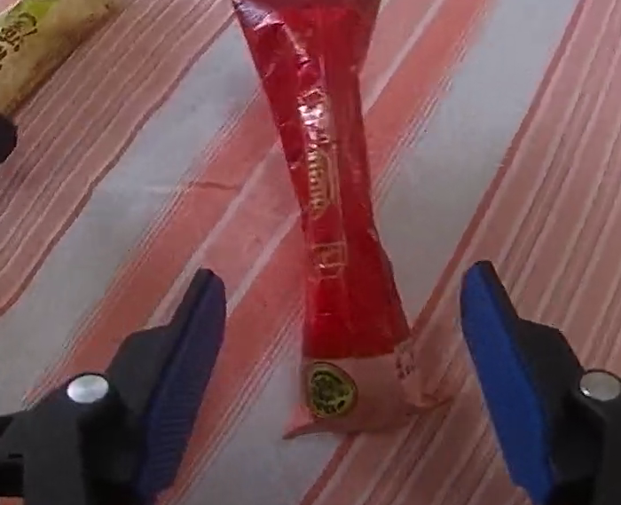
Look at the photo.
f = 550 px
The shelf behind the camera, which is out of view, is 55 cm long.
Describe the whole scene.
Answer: A shiny, mostly red packet with gold markings and a paler end lies on a cloth with red, pink and pale stripes. Two dark gripper fingers with blue inner pads reach in from the bottom on either side of it. Part of another packet, yellowish with some green, is visible in the top left corner.
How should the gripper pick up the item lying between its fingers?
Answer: It should close gently around the narrow middle of the packet so the wrapper and its contents aren't crushed.
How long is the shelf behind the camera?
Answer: The shelf behind the camera is 55 cm long.
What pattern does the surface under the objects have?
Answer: The surface has a pattern of diagonal stripes.
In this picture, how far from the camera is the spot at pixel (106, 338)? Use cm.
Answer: 15.6
